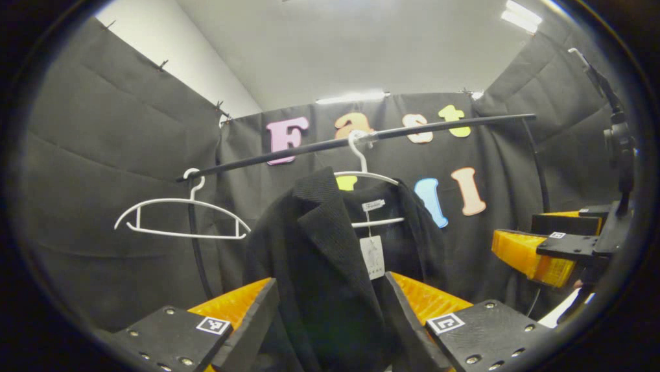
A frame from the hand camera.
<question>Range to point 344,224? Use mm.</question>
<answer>261</answer>
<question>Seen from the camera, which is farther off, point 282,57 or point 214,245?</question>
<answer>point 282,57</answer>
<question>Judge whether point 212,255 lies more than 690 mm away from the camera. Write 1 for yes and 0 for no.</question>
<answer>1</answer>
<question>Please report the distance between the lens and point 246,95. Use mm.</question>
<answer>2679</answer>
